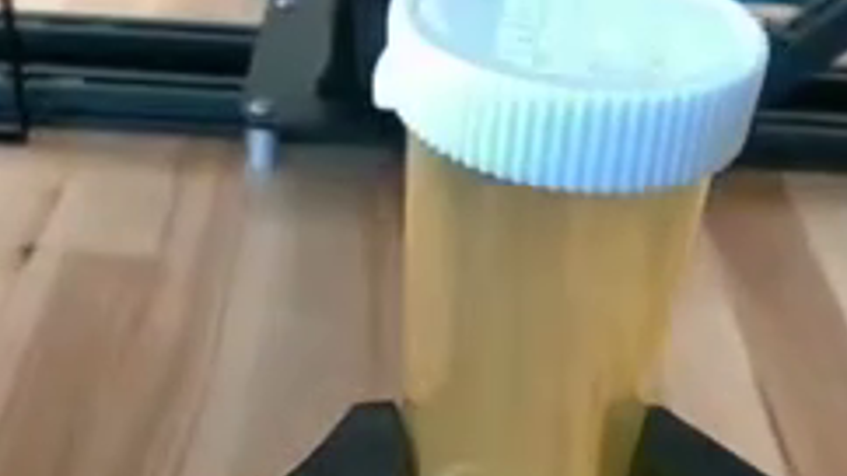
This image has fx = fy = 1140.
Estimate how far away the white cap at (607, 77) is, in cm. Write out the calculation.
Physical span: about 2.6 cm
Endpoints: (388, 31), (754, 108)
Apparent span = sqrt((754 - 388)^2 + (108 - 31)^2) = 374 px
Depth = focal length * physical span / apparent span = 1140 * 2.6 / 374 = 7.9 cm
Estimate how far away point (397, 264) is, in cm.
44.0
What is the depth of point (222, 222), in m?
0.453
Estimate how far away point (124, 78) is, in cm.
50.5
